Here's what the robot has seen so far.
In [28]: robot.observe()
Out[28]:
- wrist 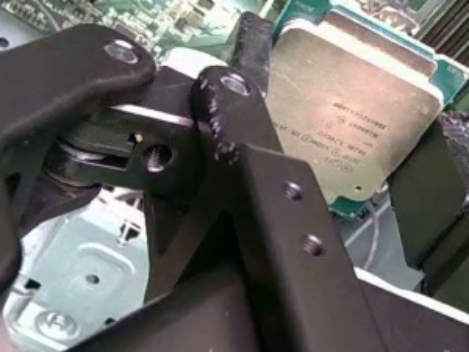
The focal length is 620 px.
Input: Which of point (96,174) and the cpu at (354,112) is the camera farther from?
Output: The cpu at (354,112).
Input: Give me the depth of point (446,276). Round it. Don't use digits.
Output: Twelve centimetres.
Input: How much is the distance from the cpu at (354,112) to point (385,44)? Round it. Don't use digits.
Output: Two centimetres.
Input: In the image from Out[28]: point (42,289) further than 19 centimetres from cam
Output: Yes.
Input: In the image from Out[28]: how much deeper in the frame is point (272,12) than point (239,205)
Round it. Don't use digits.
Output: Twenty centimetres.
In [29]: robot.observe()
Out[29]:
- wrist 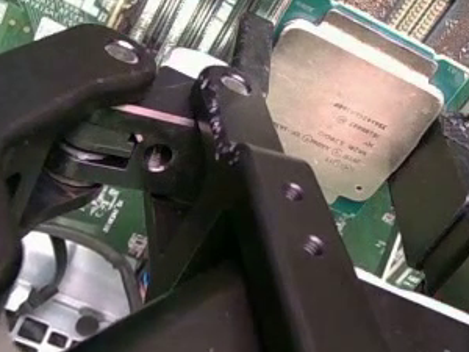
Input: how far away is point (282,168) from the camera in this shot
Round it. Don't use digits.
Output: Nine centimetres.
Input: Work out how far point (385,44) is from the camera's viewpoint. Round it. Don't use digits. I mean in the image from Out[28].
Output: Fourteen centimetres.
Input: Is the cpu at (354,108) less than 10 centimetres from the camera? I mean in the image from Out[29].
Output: No.
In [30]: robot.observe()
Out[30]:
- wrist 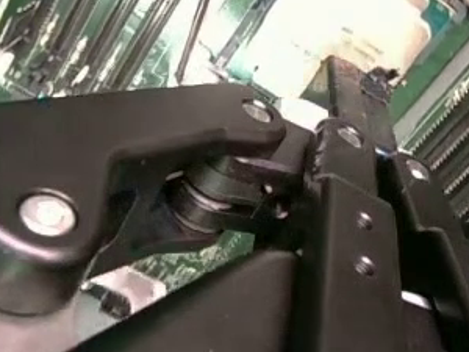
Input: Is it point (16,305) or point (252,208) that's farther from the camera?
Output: Point (252,208).
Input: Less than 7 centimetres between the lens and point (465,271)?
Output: No.
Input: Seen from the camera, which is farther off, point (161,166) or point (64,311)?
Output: Point (161,166).
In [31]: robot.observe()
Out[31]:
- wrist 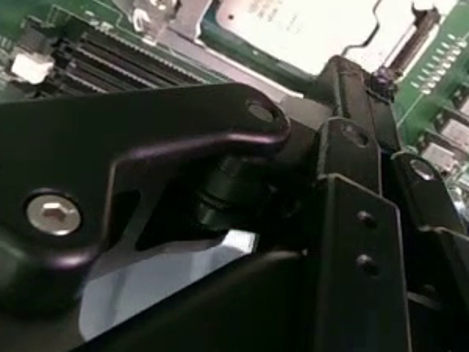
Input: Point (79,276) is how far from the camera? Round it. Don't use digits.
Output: Seven centimetres.
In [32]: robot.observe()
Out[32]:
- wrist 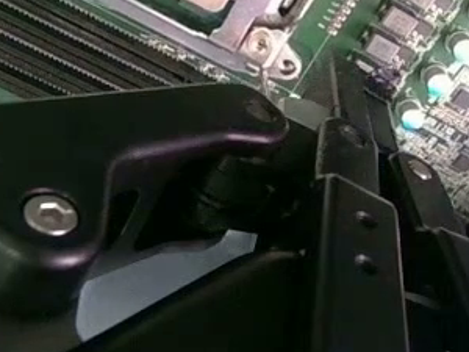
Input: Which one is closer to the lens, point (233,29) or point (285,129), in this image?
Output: Point (285,129).
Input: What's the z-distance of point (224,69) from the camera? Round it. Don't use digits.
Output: Twenty-one centimetres.
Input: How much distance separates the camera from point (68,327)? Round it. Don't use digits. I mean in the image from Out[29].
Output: Twenty-nine centimetres.
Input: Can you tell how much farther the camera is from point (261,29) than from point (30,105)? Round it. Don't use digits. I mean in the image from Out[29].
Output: Five centimetres.
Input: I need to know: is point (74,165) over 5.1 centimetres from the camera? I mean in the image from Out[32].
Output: Yes.
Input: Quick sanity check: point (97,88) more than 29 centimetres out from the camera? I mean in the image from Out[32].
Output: No.
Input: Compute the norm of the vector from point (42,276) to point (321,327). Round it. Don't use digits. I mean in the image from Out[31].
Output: Three centimetres.
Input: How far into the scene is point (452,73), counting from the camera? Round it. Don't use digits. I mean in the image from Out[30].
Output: Eighteen centimetres.
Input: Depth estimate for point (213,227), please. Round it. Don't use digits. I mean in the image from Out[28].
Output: Nine centimetres.
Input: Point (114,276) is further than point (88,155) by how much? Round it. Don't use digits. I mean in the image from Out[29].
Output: Eighteen centimetres.
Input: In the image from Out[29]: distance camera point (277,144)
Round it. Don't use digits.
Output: Ten centimetres.
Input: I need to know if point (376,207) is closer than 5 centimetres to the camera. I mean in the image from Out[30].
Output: No.
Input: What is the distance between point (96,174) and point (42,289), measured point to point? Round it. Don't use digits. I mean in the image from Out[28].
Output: Twenty centimetres.
